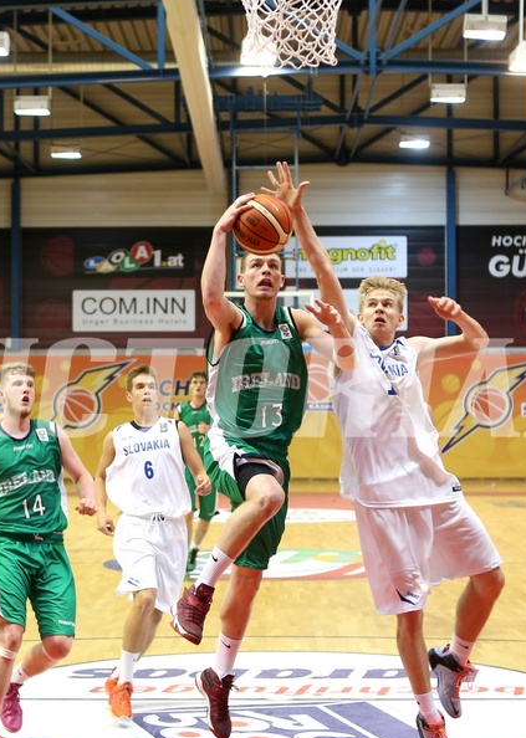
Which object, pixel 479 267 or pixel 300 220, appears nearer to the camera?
pixel 300 220

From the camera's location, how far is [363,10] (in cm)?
2038

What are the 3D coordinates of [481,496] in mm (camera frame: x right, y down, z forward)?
(3901, 2273, 18246)

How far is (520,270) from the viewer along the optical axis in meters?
25.5

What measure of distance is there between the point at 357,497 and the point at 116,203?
71.7 feet

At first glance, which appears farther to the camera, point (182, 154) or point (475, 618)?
point (182, 154)

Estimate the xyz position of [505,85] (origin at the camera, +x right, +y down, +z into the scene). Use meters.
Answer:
(5.80, -6.80, 24.74)

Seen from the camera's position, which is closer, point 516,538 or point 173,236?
point 516,538

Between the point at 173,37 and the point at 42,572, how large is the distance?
10.9m

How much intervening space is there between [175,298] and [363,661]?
19.2m

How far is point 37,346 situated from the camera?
2541 centimetres

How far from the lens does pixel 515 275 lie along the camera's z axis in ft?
83.7

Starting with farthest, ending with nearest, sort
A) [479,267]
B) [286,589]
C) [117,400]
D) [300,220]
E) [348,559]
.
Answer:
[479,267], [117,400], [348,559], [286,589], [300,220]

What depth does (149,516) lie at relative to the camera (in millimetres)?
6757

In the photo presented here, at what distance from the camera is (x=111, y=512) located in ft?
54.8

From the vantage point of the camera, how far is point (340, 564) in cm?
1159

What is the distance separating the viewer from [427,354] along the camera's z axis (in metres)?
5.58

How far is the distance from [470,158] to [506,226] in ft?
6.45

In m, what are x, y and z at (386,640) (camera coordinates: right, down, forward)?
(0.96, 2.11, 7.91)

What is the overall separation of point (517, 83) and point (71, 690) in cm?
2149

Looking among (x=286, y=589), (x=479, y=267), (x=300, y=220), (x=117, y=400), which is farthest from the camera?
(x=479, y=267)

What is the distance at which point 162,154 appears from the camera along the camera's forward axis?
1026 inches

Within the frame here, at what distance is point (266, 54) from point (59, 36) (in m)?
14.0
